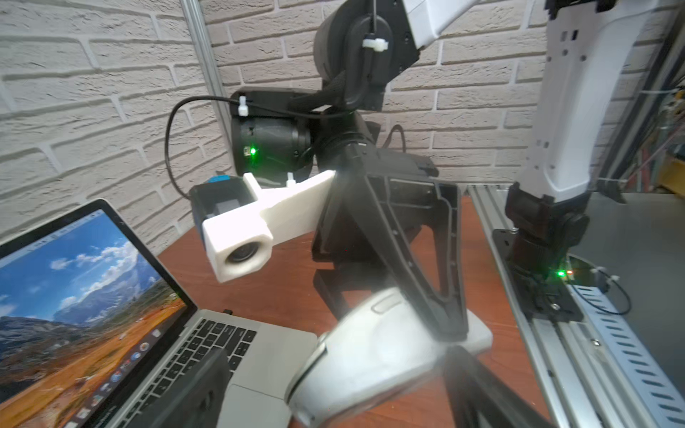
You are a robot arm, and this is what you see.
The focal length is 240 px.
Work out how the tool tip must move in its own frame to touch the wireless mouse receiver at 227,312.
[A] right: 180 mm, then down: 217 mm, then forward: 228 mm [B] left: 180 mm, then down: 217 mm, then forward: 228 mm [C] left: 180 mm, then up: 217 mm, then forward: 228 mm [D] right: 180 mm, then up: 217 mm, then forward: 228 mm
[B]
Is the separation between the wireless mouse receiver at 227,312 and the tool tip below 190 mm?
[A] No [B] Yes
[A]
